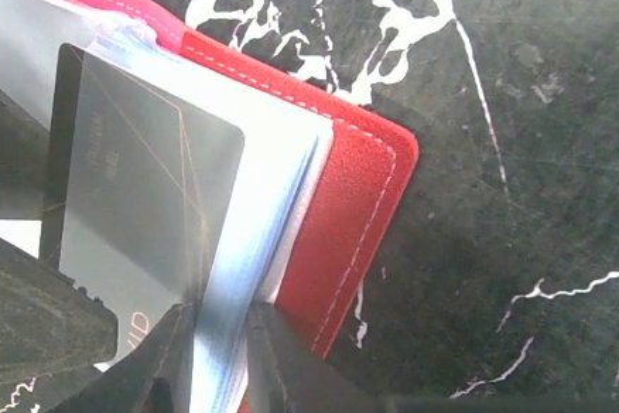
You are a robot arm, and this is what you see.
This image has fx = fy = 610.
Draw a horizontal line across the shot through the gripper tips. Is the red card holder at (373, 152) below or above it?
above

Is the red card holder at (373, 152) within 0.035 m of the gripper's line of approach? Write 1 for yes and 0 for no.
0

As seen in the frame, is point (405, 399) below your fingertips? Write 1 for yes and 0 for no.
1

